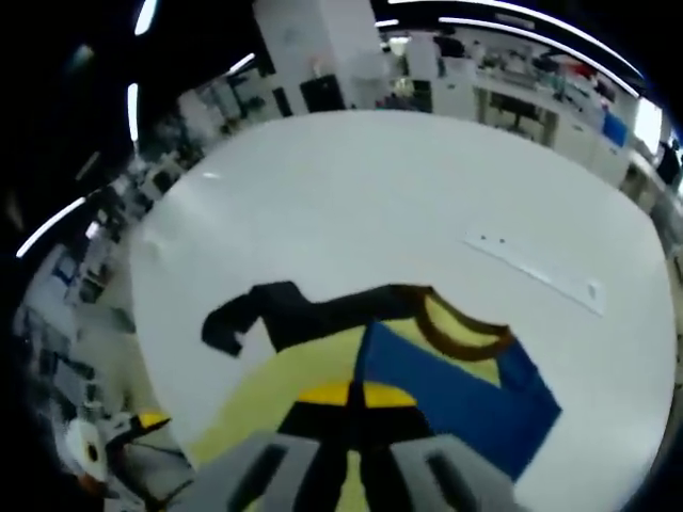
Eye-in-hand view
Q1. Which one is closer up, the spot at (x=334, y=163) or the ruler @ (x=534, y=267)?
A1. I'd say the ruler @ (x=534, y=267).

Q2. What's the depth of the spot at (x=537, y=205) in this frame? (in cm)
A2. Its depth is about 32.8cm.

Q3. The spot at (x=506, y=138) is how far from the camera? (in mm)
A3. Looks like 496mm.

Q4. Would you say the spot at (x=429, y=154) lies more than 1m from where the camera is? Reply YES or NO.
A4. NO

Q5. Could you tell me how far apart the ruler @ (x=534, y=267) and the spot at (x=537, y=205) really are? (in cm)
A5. Looks like 17.7cm.

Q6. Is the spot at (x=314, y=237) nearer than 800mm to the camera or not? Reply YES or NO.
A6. YES

